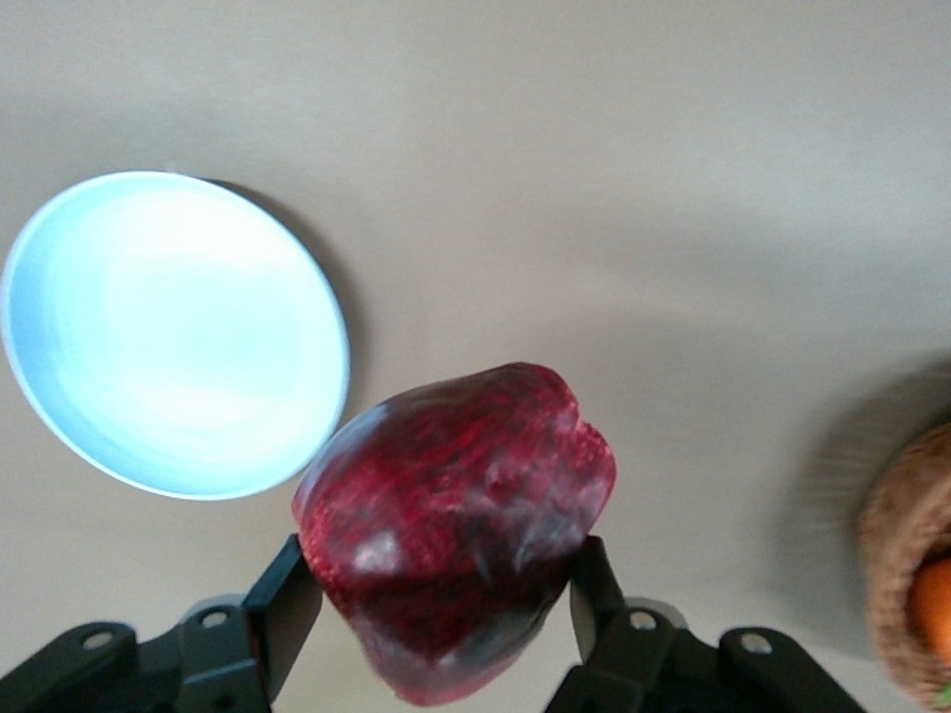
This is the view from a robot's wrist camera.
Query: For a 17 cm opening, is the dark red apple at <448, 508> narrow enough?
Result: Yes
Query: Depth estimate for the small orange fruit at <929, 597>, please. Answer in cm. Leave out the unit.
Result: 35.9
